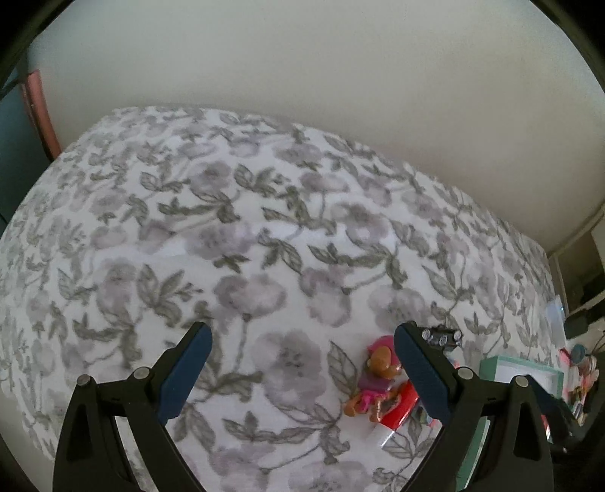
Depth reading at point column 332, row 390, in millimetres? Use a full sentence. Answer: In camera coordinates, point column 332, row 390 has a depth of 187 mm.
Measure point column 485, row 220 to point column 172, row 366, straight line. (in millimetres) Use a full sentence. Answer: Between point column 485, row 220 and point column 172, row 366, the distance is 501 mm.
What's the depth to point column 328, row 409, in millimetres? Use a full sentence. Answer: The scene depth at point column 328, row 409 is 178 mm.
